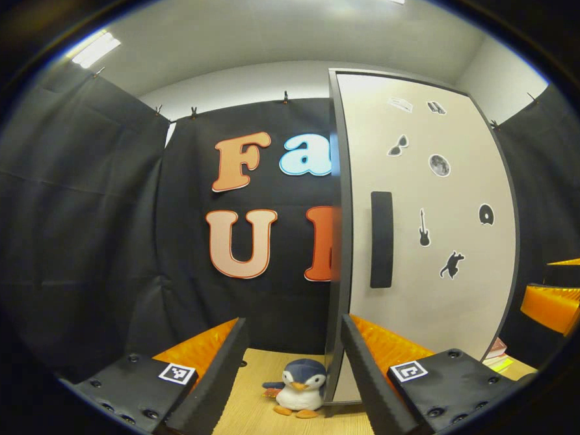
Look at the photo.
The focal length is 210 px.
- depth from camera for the surface at x=391, y=166
A. 288 mm
B. 163 mm
C. 510 mm
D. 92 mm
- A. 288 mm
- Checking: how far is the surface at x=119, y=261 from my camera right now?
A. 215 mm
B. 633 mm
C. 369 mm
D. 125 mm
- B. 633 mm
- Is it the surface at x=167, y=252 or the surface at x=467, y=255 that's farther from the camera?
A. the surface at x=167, y=252
B. the surface at x=467, y=255
- A. the surface at x=167, y=252
- Is the surface at x=368, y=214 further away from the camera than the surface at x=270, y=244?
A. No
B. Yes
- A. No
- Say the depth of the surface at x=242, y=139.
A. 902 mm
B. 1478 mm
- A. 902 mm
- Distance from the surface at x=270, y=244 to the surface at x=368, y=214?
A. 257 mm
B. 531 mm
- B. 531 mm
